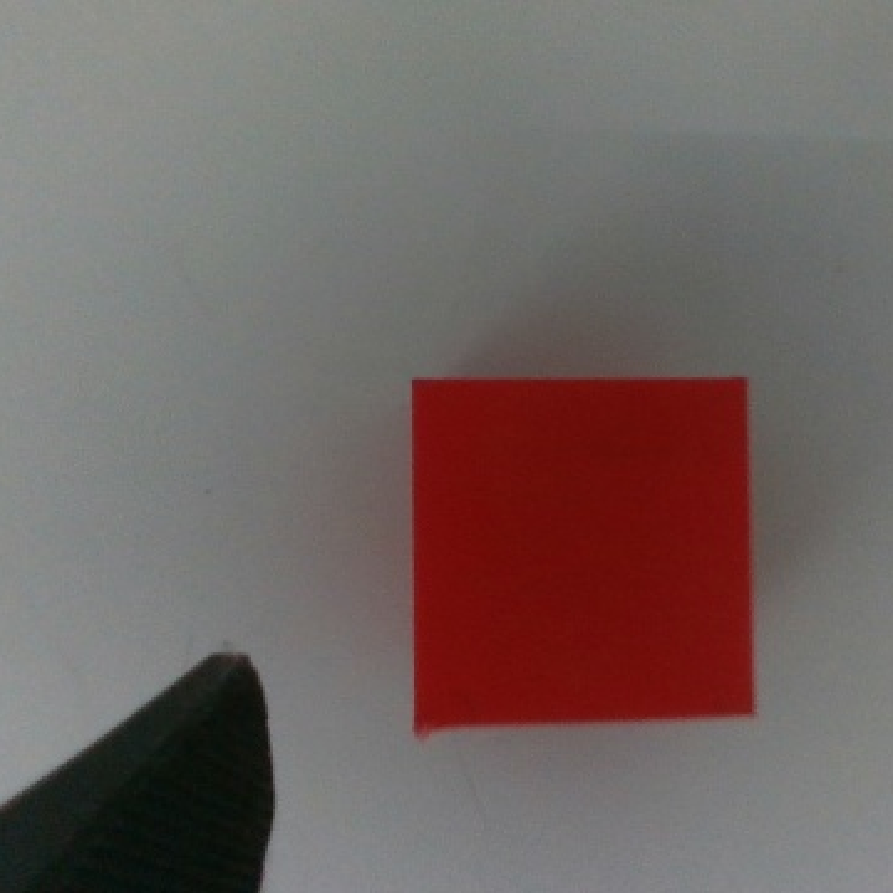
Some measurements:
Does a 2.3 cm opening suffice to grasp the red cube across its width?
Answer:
No
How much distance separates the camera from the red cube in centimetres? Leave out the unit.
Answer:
15.2
